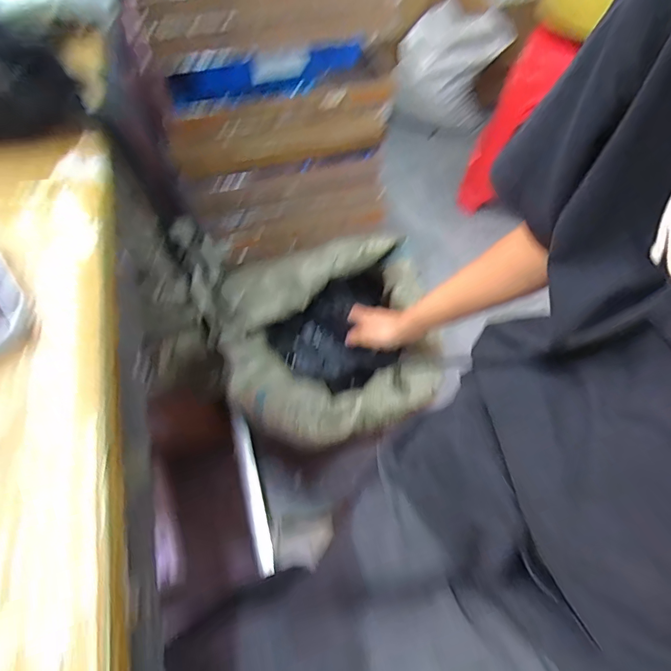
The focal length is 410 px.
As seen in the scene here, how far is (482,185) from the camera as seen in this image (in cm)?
130.3

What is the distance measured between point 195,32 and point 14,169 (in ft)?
1.762

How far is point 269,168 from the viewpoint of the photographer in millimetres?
891

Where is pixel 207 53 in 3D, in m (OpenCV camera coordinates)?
(-0.226, -0.496, 0.713)

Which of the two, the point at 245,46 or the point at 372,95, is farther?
the point at 372,95

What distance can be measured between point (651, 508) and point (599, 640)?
3.78 inches

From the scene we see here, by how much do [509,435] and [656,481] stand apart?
0.096m

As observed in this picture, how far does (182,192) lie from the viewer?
2.718ft

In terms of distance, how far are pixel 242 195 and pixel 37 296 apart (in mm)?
771

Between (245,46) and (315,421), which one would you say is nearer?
(315,421)

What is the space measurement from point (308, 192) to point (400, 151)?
75.6cm

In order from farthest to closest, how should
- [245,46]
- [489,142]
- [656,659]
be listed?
[489,142], [245,46], [656,659]

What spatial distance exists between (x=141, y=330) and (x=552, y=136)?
23.54 inches

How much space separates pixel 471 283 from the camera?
0.444 m

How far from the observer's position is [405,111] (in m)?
1.494

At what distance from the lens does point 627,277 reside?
264mm

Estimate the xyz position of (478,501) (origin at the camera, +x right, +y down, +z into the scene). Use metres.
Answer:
(0.112, 0.130, 0.318)

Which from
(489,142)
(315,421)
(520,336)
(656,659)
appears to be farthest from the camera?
(489,142)

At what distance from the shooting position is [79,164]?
26.4cm

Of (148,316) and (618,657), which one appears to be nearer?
(618,657)

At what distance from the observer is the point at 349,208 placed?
103.9cm

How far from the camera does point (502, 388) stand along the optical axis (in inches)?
13.53

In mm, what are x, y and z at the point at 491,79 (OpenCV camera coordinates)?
(588, -968, 1529)
